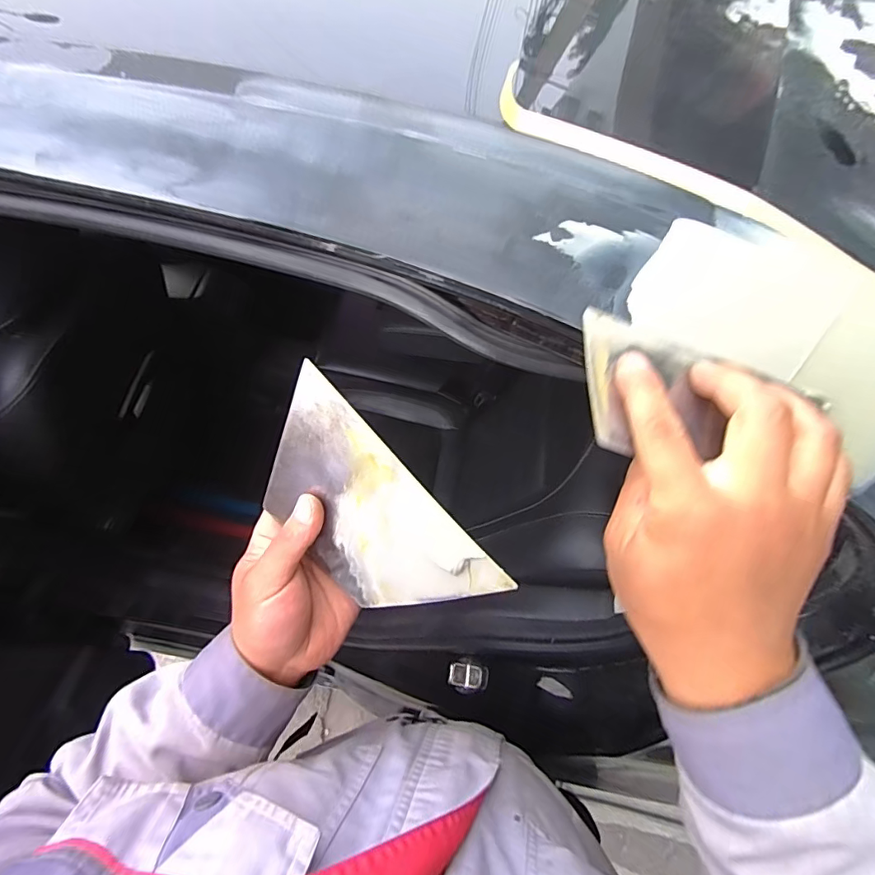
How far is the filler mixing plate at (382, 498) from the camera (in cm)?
30.8
